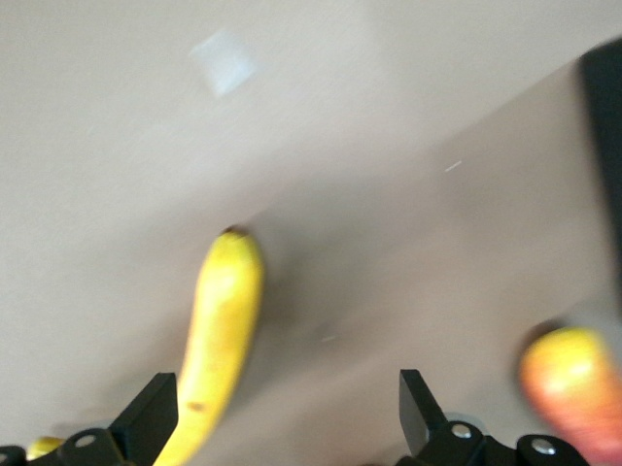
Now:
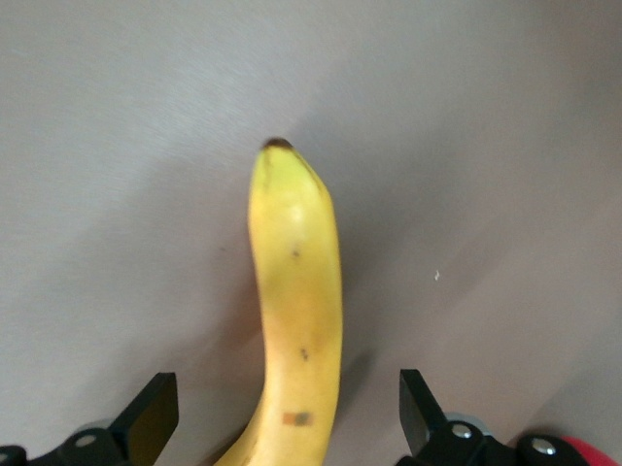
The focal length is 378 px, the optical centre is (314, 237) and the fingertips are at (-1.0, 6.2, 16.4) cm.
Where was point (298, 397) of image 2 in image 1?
[201, 393]
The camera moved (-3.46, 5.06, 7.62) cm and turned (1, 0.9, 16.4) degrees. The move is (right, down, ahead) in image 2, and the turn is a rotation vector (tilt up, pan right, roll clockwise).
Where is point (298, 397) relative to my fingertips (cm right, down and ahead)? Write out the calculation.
Match in image 1: (201, 393)
Lens distortion: small
Without the rotation = (201, 393) rotated by (-1, -0.9, -16.4) degrees = (244, 428)
Parallax in x = 244 - 298 = -54 px
Pixels from centre = 244 - 314 = -70 px
Depth = (focal length * move right - pixels from centre * move ahead) / parallax = (378 * (-3.46) - (-70) * 7.62) / (-54) = (-1307.88 - (-533.4)) / (-54) = -774.48 / (-54) = 14.3 cm
Right of the camera = (x - centre x) * depth / focal length = (298 - 314) * 14.3 / 378 = -0.6 cm
Down from the camera = (y - centre y) * depth / focal length = (397 - 237) * 14.3 / 378 = 6.1 cm
Offset = (right, down, depth) - fingertips = (-0.6, 6.1, 14.3) - (-1.0, 6.2, 16.4) = (0.4, -0.1, -2.1) cm
Is that point where the fingertips would close? yes
